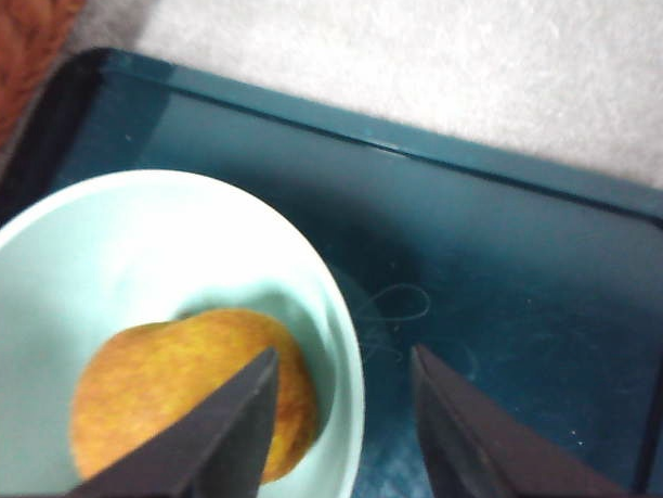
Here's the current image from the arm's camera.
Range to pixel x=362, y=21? Its depth is about 202 millimeters.
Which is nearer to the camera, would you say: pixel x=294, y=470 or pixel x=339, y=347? The closer one is pixel x=339, y=347.
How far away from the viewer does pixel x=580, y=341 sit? It's 159 millimeters away.
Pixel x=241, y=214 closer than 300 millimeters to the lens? Yes.
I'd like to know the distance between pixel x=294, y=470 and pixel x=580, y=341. It's about 100 millimeters.
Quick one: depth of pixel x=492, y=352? That's 163 millimeters.
